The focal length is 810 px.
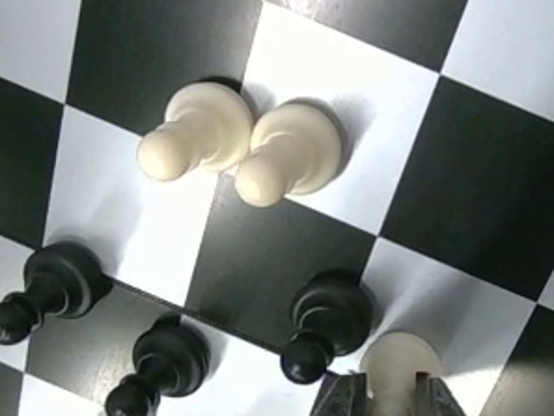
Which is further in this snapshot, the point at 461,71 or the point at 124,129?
the point at 124,129

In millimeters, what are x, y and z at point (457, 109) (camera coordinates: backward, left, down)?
(-135, -31, -17)

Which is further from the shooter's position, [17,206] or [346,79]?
[17,206]

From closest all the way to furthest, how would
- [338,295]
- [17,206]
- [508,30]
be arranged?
[508,30]
[338,295]
[17,206]

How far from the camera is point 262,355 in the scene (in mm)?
165

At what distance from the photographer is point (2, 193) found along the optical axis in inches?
6.77

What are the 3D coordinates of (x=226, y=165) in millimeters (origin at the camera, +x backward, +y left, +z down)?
(-146, 8, -7)

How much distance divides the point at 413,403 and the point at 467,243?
30 mm

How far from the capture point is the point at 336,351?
0.147m

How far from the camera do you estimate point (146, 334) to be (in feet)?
0.552

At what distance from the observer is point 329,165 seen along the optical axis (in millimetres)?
140

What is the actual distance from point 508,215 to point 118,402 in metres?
0.079

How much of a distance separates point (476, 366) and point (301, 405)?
0.039 m

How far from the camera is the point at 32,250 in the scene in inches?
6.88

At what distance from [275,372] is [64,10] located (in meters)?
0.078

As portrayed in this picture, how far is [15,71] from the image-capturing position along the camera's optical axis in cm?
16.1

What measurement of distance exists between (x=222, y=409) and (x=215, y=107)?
0.067 m

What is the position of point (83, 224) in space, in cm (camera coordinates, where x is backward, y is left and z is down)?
(-16.8, 3.8, 0.4)

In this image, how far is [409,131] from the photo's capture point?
13.9 cm

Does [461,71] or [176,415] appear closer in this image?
[461,71]

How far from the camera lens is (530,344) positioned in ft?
0.474

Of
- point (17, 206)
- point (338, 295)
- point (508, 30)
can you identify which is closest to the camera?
point (508, 30)

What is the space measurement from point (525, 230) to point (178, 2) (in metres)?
0.071
